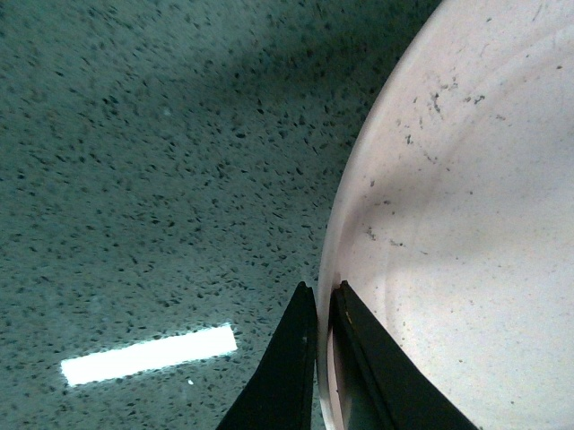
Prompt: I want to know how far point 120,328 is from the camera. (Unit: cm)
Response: I'd estimate 14.4 cm.

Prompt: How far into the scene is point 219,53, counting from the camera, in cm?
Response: Maybe 12.3 cm.

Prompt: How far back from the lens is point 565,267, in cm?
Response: 12.0 cm.

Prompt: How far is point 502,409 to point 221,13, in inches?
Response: Just about 6.8 in.

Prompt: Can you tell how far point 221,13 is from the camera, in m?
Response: Maybe 0.120 m.

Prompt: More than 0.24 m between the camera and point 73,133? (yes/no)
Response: no

